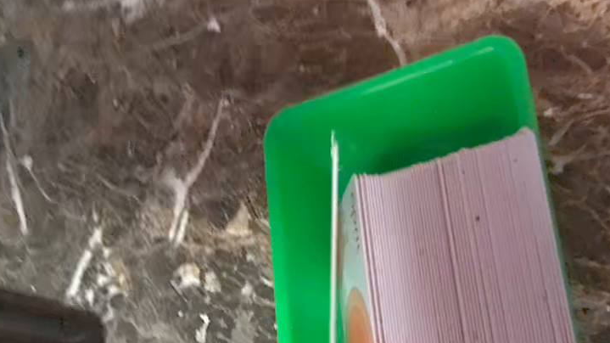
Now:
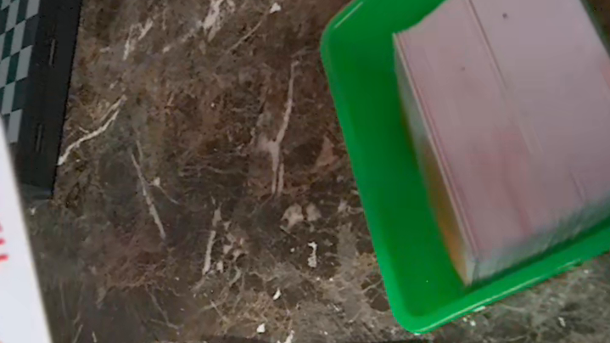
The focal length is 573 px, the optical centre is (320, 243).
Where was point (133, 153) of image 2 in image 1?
[3, 113]
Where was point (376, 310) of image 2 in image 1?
out of view
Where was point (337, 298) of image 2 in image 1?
out of view
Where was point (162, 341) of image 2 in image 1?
out of view
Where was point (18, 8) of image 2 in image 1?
out of view
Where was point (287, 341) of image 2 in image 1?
out of view
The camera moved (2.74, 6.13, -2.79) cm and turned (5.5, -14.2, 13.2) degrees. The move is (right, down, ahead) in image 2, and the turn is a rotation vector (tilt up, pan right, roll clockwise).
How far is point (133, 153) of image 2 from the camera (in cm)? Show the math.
In image 1: (3, 113)
Lens distortion: small, but non-square pixels can throw off triangulation
Depth: about 43.3 cm
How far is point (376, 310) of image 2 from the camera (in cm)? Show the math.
In image 1: out of view, so can't triangulate
Depth: about 26.4 cm
